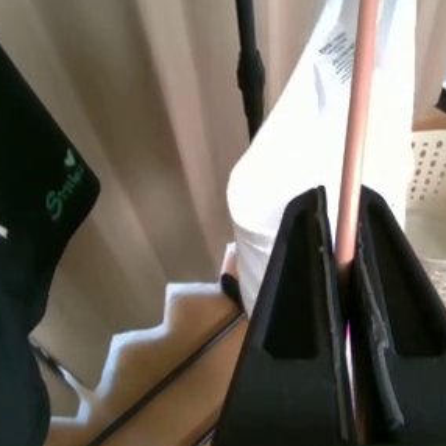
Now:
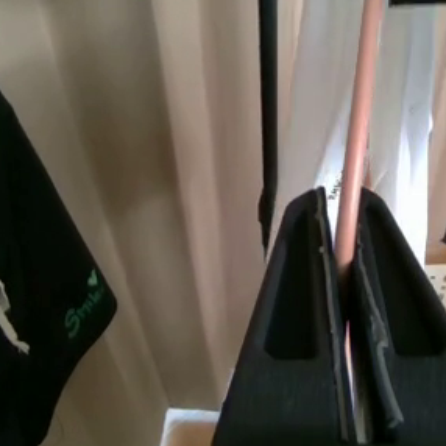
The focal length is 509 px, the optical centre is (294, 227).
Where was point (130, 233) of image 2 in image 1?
[103, 108]
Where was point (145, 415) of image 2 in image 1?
[146, 291]
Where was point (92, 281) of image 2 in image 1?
[69, 161]
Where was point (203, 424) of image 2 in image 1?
[204, 297]
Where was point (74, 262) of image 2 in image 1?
[45, 142]
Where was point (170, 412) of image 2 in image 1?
[170, 286]
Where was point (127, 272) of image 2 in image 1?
[106, 150]
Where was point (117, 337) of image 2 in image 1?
[105, 217]
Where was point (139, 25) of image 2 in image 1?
out of view
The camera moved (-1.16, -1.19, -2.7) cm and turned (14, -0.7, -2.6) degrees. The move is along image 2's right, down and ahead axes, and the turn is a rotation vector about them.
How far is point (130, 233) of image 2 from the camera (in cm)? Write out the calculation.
In image 1: (103, 108)
Lens distortion: small
Without the rotation = (103, 108) rotated by (-14, 0.7, 2.6) degrees = (118, 227)
Shift in x = 118 - 130 = -12 px
Pixels from centre = 118 - 294 = -176 px
Depth = (focal length · move right - pixels from centre · move ahead) / shift = (509 · (-1.16) - (-176) · (-2.7)) / (-12) = (-590.44 - 475.2) / (-12) = -1065.64 / (-12) = 88.8 cm
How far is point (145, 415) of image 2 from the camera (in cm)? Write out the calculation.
In image 1: (146, 291)
Lens distortion: small
Without the rotation = (146, 291) rotated by (-14, 0.7, 2.6) degrees = (138, 416)
Shift in x = 138 - 145 = -7 px, too small to triangulate
Estimated depth ≈ 110.2 cm
